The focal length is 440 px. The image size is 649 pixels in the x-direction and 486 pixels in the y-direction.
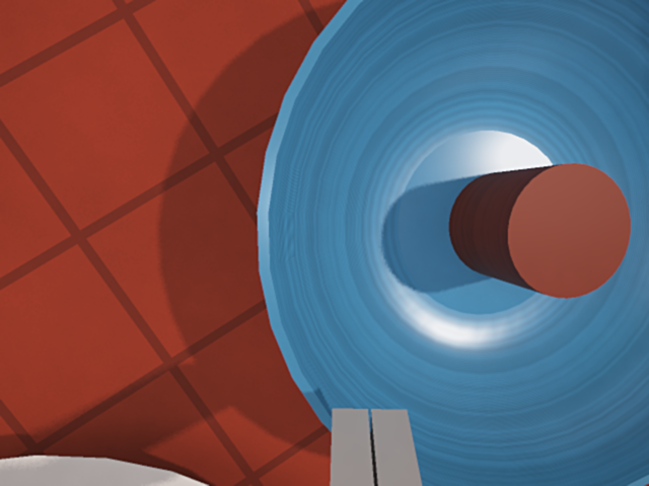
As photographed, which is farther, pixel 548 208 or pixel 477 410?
pixel 477 410

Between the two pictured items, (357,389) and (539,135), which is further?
(539,135)

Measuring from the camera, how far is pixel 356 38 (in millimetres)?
133

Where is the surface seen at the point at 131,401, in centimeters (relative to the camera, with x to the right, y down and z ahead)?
(-7.5, 6.1, 17.0)

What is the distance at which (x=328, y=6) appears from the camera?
0.549ft

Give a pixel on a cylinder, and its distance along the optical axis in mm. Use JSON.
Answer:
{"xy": [543, 228], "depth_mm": 138}

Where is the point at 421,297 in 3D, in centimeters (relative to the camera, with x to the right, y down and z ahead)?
(4.0, 2.2, 17.9)

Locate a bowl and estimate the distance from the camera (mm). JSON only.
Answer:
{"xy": [393, 259], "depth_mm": 176}

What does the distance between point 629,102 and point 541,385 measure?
11.7cm

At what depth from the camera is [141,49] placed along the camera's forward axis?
6.25 inches

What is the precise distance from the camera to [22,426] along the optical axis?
0.540ft

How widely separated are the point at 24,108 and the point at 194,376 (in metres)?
0.115

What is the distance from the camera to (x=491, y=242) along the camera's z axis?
14.7 centimetres

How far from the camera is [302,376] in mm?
127

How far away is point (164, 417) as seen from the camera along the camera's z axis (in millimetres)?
172

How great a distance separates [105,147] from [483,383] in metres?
0.171

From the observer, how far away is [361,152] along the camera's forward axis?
6.42 inches

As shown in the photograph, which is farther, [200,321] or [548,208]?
[200,321]

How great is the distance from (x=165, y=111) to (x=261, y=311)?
0.274 feet
